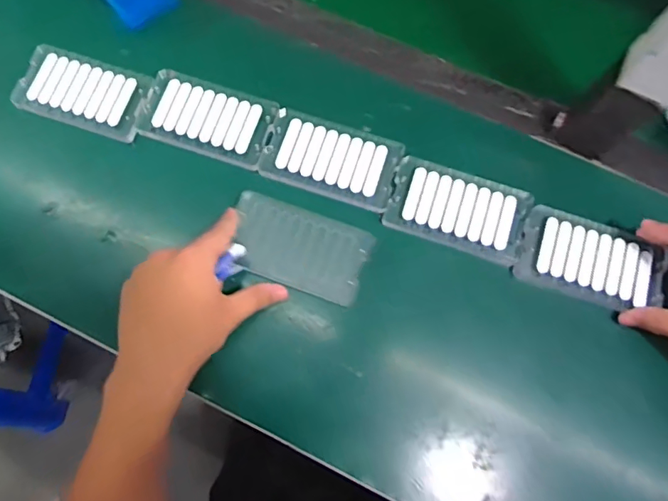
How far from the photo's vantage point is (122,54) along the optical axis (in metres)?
0.47

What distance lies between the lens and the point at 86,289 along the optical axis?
0.43 m

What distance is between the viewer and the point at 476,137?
1.591ft

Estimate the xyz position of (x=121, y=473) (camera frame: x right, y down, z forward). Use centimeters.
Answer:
(-14.8, 15.5, 33.5)

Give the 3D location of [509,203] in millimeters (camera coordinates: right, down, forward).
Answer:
(156, -42, 459)

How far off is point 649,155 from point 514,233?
16.5 cm

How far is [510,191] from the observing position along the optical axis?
465 mm

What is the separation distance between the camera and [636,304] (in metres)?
0.45

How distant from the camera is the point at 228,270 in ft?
1.28

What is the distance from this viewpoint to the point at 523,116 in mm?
496

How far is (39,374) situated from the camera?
0.98m

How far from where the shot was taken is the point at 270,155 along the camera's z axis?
457mm

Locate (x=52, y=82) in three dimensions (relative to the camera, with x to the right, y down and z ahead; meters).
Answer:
(-0.268, -0.161, 0.455)

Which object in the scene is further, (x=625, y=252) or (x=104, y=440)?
(x=625, y=252)

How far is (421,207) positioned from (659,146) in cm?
24.5

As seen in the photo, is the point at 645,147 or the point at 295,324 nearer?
the point at 295,324

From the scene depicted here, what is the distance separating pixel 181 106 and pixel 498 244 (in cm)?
31.6

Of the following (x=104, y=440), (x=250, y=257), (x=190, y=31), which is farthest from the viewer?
(x=190, y=31)

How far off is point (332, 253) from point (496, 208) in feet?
0.50

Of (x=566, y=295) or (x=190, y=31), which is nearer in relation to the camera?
(x=566, y=295)

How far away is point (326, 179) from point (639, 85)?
251mm

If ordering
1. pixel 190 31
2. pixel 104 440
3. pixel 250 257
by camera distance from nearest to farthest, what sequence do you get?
pixel 104 440 → pixel 250 257 → pixel 190 31

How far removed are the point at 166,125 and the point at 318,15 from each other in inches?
7.60
